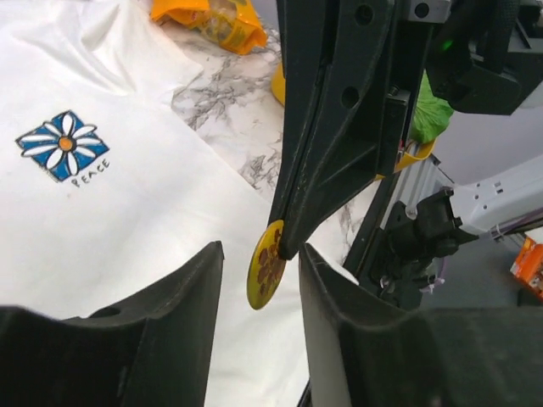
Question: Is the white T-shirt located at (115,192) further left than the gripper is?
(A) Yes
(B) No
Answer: A

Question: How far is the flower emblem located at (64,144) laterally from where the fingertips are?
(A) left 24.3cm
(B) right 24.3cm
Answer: A

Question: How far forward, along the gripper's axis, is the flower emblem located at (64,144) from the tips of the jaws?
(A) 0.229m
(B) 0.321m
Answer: A

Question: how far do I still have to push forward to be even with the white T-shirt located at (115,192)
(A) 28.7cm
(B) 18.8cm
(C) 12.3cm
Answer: B

